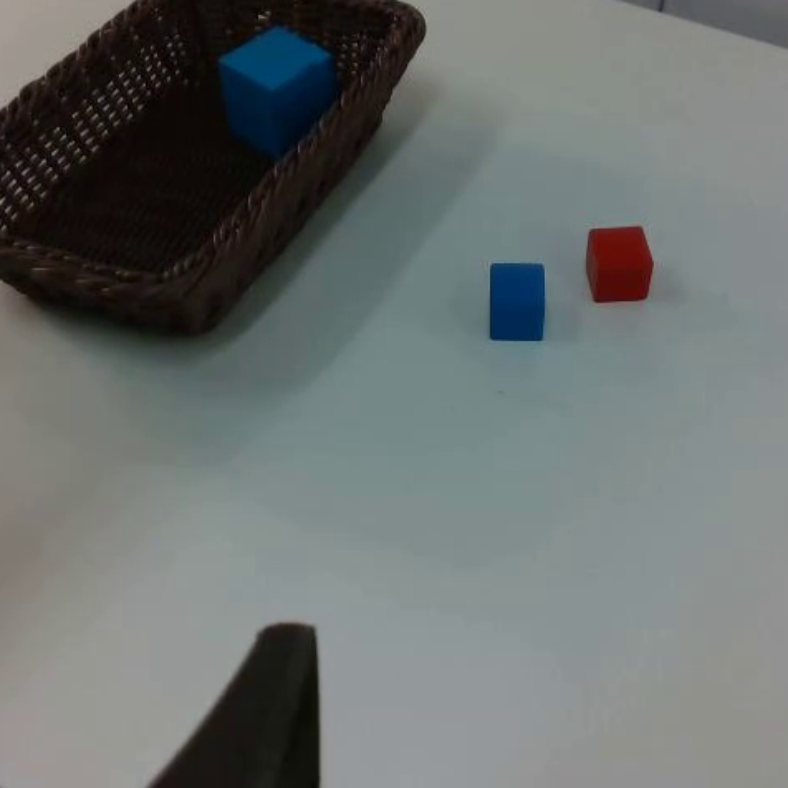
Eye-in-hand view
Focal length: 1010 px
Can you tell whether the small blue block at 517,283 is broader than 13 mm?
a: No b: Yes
b
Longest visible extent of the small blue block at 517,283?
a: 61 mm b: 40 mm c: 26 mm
b
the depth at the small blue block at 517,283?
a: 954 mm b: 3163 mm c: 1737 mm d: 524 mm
d
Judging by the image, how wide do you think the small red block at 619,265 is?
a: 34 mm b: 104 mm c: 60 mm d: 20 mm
a
